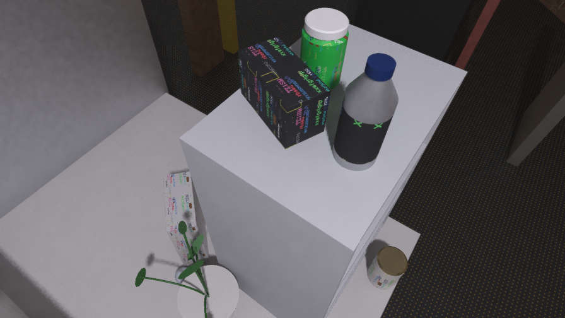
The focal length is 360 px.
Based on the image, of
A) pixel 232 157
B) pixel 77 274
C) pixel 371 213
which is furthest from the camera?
pixel 77 274

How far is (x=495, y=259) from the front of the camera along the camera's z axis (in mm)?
1717

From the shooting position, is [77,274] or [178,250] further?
[77,274]

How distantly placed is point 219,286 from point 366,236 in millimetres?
374

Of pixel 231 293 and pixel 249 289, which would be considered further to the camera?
pixel 249 289

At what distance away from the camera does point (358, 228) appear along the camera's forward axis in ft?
1.384

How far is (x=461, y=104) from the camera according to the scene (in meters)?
2.358

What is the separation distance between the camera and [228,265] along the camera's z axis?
2.691 feet

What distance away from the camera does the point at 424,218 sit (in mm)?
1839

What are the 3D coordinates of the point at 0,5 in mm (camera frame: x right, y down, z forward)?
(-614, -333, 778)

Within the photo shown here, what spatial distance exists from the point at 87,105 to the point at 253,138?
812 millimetres

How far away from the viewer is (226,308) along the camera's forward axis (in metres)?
0.771

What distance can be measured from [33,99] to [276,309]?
2.689ft

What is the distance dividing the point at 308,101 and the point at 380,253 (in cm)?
56.0

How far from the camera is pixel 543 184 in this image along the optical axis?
1987mm

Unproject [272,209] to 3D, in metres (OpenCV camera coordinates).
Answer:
(-0.013, 0.066, 0.464)

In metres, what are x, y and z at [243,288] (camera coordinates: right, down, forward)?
(-0.096, 0.321, 0.886)

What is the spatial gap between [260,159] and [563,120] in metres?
2.593

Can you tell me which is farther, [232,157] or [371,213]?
[232,157]

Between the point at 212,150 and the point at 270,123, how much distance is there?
8.8cm

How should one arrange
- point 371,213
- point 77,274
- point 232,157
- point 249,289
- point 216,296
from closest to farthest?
point 371,213
point 232,157
point 216,296
point 249,289
point 77,274

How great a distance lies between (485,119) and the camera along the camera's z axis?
2280 mm

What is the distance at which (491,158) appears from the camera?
209.1 centimetres
